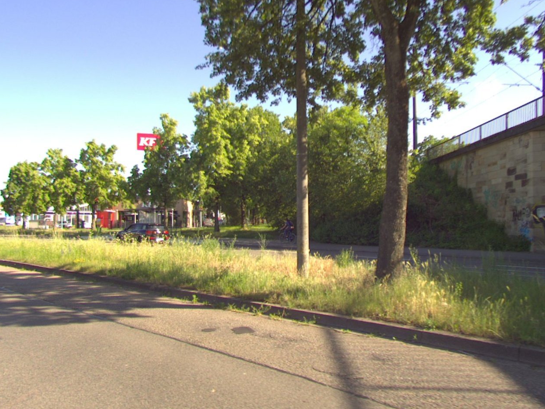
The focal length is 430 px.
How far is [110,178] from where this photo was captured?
171 feet

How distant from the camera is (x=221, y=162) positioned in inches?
1390

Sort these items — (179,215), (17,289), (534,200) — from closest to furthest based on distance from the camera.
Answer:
1. (17,289)
2. (534,200)
3. (179,215)

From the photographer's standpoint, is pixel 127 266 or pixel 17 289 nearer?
pixel 17 289

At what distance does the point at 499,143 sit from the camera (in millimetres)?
23214

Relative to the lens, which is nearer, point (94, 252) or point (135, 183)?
point (94, 252)

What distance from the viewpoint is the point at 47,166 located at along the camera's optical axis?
61307 millimetres

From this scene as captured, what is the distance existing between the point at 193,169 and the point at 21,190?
4675 cm

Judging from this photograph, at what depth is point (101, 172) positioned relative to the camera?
52.2 m

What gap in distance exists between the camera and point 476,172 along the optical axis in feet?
85.6

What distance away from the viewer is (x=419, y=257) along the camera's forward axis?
19672 millimetres

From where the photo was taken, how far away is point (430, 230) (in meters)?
24.9

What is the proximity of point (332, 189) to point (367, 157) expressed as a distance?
3586 mm

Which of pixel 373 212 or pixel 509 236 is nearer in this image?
pixel 509 236

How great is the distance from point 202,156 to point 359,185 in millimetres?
20252

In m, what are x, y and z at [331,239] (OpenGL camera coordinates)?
(3.81, -2.18, -27.92)

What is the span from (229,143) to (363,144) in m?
13.1

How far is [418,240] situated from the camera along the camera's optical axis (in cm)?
2465

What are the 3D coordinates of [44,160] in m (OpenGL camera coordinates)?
(-33.00, 6.16, -62.98)

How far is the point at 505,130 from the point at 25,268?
22.2 metres

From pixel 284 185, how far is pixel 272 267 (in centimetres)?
2219

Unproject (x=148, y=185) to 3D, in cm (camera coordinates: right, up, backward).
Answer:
(-1234, 184, -4343)

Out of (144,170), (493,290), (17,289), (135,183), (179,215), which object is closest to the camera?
(493,290)
